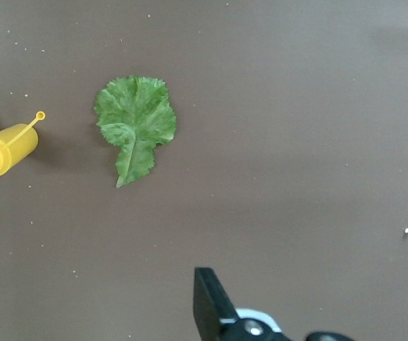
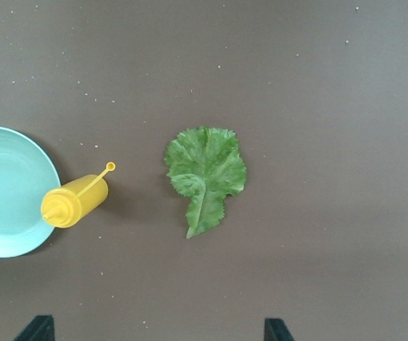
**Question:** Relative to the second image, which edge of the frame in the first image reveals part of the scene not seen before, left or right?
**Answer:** Right

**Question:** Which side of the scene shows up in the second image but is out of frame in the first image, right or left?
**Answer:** Left

